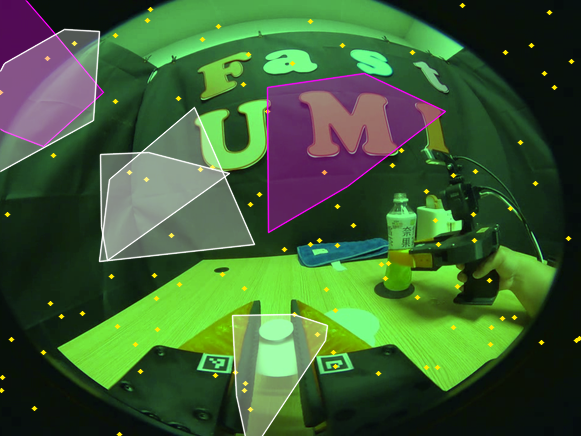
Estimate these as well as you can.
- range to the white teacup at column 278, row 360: 7.8cm
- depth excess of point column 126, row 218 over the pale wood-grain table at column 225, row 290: 9.1cm
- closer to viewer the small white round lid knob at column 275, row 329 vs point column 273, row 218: the small white round lid knob at column 275, row 329
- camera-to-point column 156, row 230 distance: 68.1cm
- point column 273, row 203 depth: 72.4cm
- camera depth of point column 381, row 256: 60.5cm
